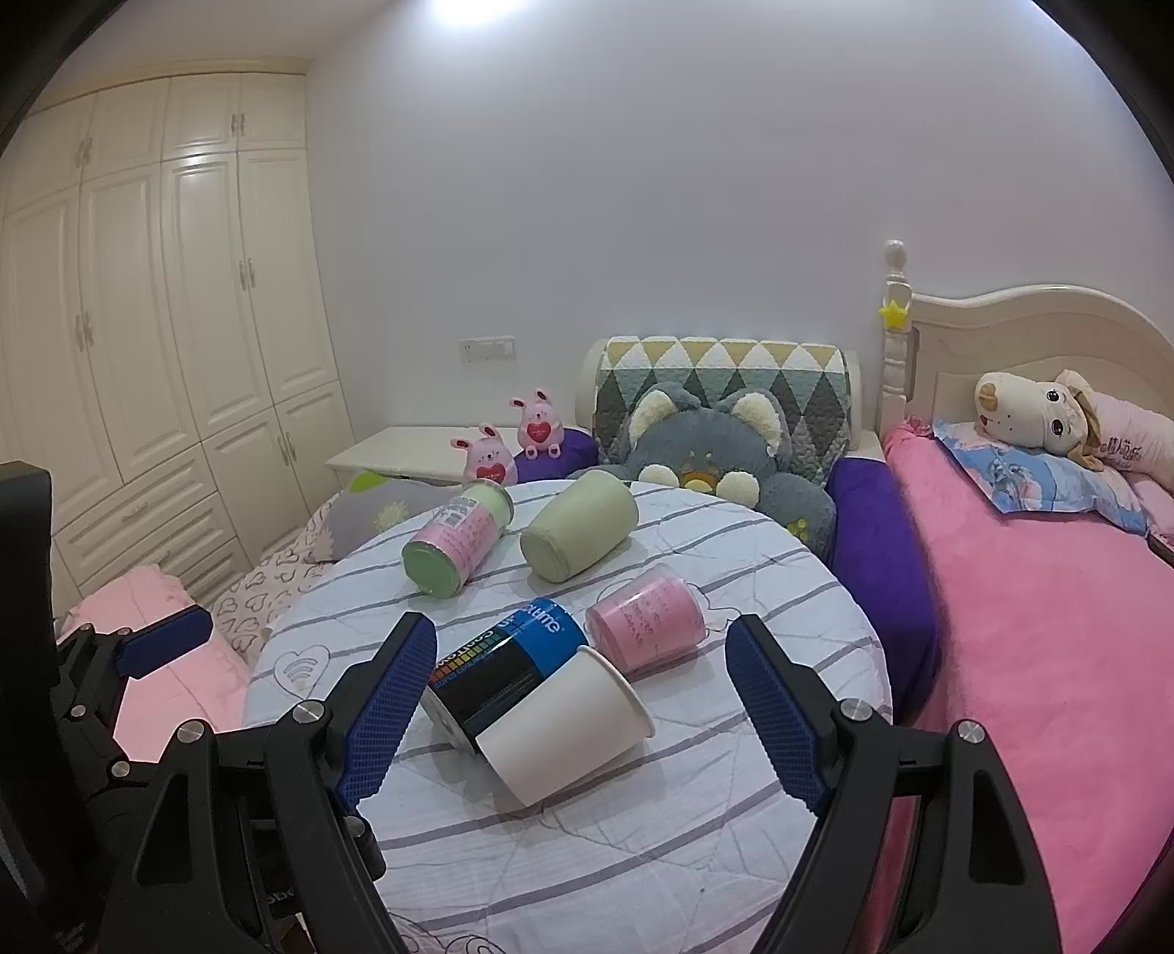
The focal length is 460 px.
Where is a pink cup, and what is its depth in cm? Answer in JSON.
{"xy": [650, 621], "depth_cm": 28.8}
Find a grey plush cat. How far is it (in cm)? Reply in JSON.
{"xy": [731, 448], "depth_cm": 90.3}
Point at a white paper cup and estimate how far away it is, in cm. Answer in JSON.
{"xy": [585, 717], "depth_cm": 21.8}
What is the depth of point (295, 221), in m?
1.423
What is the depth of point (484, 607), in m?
0.389
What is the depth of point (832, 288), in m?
0.917
